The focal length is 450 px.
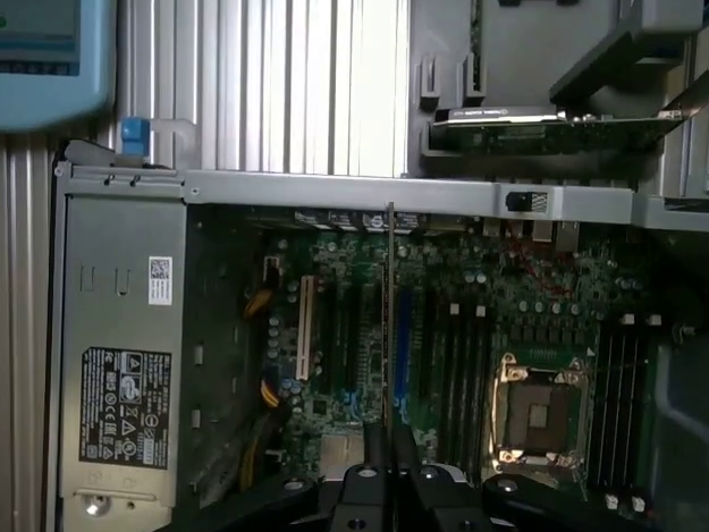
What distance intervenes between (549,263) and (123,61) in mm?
415

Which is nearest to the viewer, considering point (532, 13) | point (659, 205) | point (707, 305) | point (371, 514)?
point (371, 514)

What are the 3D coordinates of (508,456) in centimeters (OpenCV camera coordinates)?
(12.9, 16.0, 37.0)

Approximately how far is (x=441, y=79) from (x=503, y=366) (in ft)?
0.805

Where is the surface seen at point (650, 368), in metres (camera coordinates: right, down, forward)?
(0.243, 0.084, 0.363)

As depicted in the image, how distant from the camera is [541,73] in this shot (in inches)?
14.60

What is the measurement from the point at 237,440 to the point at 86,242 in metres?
0.190

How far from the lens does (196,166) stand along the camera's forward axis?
401mm

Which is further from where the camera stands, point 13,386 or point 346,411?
point 13,386

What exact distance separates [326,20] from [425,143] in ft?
0.488

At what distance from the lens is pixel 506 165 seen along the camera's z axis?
1.244 ft

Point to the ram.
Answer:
(388, 311)

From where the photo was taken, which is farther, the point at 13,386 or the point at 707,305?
the point at 13,386

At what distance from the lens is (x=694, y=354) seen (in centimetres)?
32.7

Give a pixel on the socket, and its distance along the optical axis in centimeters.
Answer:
(542, 413), 36.9 centimeters

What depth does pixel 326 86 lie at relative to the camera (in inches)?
15.48

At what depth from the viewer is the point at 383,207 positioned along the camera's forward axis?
22.3cm

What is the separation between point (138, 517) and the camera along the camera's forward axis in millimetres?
242

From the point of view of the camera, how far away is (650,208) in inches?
9.01

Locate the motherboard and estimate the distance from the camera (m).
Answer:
(469,300), 0.371 m
